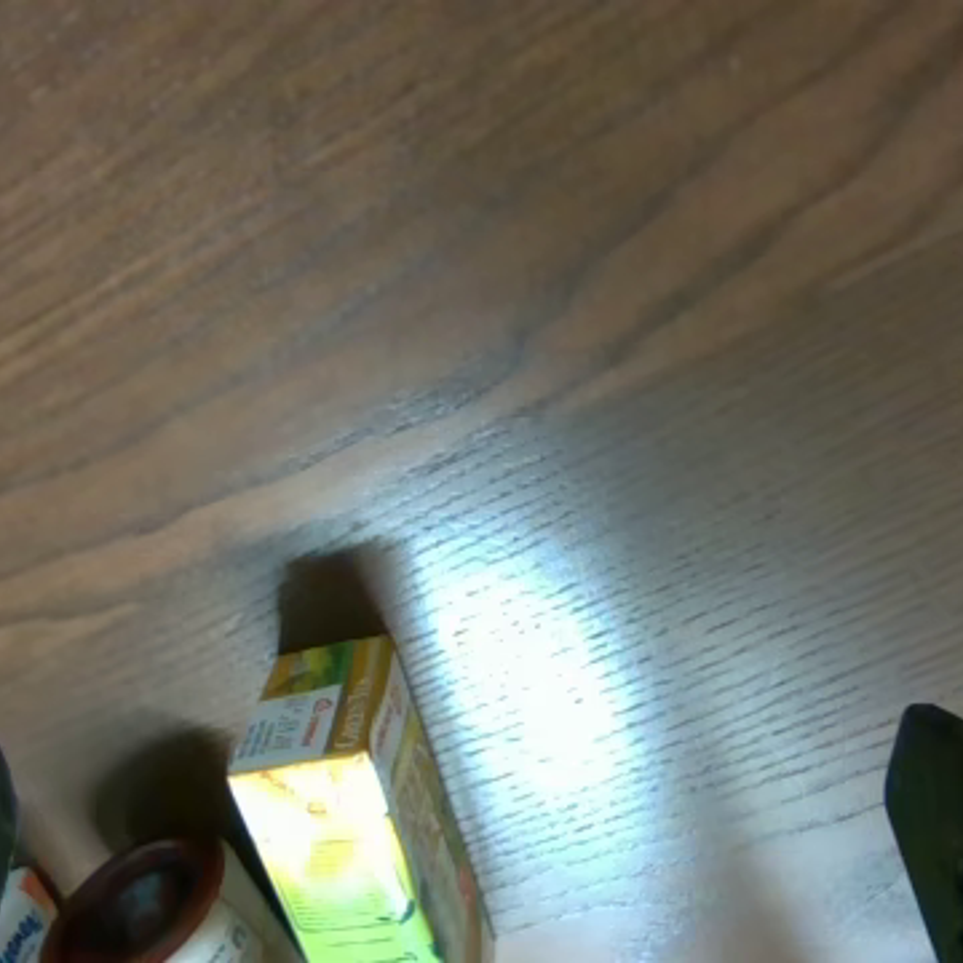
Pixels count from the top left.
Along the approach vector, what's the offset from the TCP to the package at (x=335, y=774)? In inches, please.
about 3.7 inches
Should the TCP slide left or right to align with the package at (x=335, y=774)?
left
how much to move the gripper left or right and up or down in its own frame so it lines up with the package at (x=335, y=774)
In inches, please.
left: 0.9 inches, then down: 3.4 inches
